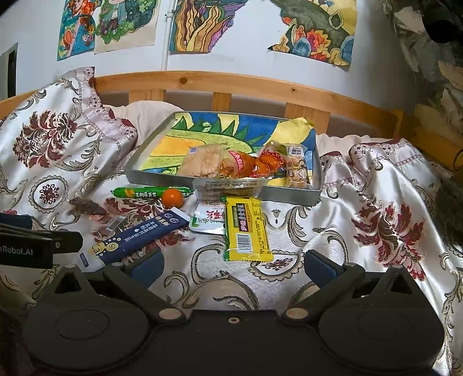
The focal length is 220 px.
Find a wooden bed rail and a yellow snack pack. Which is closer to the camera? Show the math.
Wooden bed rail: at (312, 103), depth ~ 48.0 cm
Yellow snack pack: at (245, 222), depth ~ 27.2 cm
Comparison: 27.2 < 48.0
Closer: yellow snack pack
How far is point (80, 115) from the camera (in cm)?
42.3
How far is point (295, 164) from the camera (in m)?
0.36
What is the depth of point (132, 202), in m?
0.32
